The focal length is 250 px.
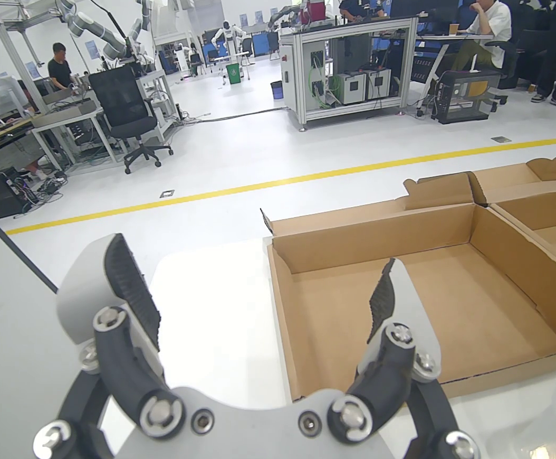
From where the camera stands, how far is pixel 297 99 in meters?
2.89

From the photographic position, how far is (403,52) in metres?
2.74

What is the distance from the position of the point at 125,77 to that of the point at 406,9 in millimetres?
2990

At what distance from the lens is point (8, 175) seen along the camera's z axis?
2244 millimetres

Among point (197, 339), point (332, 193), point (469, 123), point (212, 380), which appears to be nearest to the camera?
point (212, 380)

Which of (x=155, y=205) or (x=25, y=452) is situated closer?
(x=25, y=452)

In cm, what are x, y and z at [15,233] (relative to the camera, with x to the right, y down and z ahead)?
(-247.6, 1.9, 206.3)

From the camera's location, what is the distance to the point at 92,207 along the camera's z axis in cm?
224.9

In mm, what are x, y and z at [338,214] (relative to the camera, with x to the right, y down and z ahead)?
(145, -36, 628)

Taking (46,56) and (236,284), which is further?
(46,56)

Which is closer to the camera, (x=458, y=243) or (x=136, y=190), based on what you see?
(x=458, y=243)

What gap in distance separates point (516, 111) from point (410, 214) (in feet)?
11.79

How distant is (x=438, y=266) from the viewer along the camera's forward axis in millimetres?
382

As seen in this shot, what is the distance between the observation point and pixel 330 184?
2.04 m

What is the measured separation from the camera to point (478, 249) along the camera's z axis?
0.40 meters

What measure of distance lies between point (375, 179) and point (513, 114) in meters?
2.03

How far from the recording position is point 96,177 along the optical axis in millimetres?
2815

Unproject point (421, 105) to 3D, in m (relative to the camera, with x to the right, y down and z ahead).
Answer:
(1.591, -1.374, 2.947)

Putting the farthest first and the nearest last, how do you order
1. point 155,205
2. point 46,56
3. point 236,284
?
point 46,56
point 155,205
point 236,284

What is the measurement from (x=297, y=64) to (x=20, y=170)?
3.51m

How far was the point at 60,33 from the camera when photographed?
3566 mm

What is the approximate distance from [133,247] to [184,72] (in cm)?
624.6

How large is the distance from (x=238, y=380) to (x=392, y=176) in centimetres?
206.0
